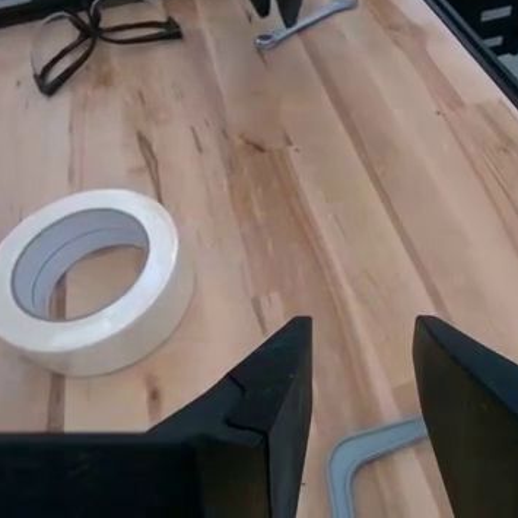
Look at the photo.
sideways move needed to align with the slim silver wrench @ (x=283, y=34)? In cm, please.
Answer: left: 5.2 cm
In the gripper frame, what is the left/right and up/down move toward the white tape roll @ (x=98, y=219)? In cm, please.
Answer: left: 15.8 cm; down: 2.4 cm
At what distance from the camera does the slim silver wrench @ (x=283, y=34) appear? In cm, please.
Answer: 46.1 cm
